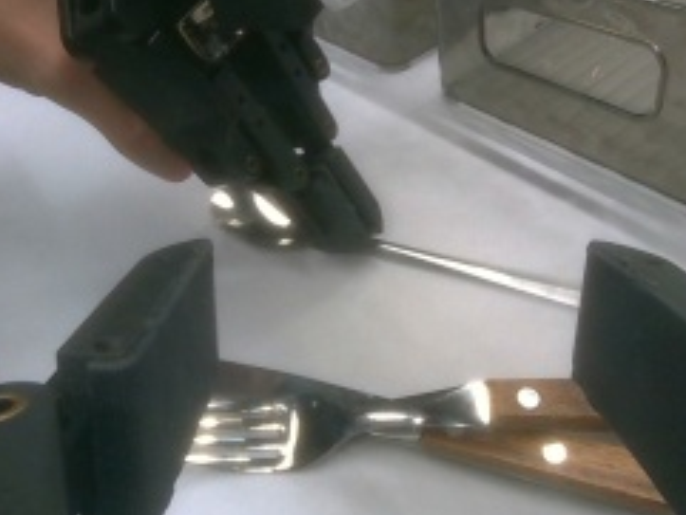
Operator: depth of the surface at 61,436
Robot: 6.7 centimeters, roughly.
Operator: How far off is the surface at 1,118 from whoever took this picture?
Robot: Its depth is about 37.8 centimeters.
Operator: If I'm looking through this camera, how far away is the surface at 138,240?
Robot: Estimated at 27.8 centimeters.
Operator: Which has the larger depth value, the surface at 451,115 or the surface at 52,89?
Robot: Farther: the surface at 451,115
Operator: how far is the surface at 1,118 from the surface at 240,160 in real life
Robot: Roughly 26.2 centimeters.
